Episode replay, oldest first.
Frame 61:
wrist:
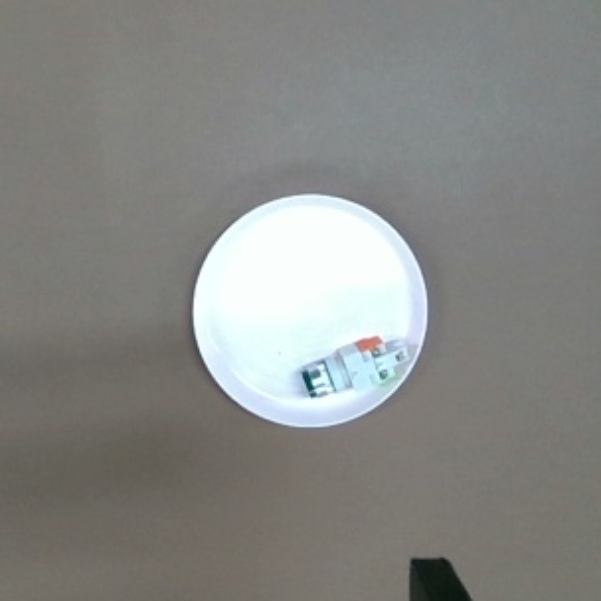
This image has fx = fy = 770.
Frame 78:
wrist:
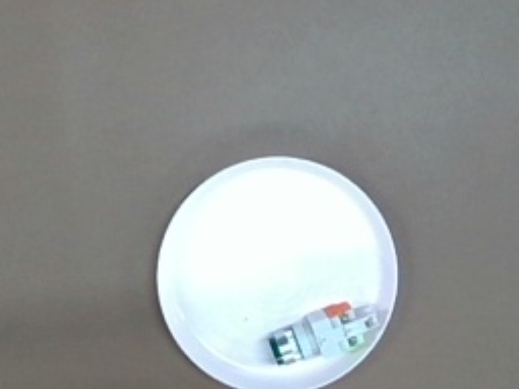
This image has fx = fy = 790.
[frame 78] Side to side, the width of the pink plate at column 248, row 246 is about 0.187 m.
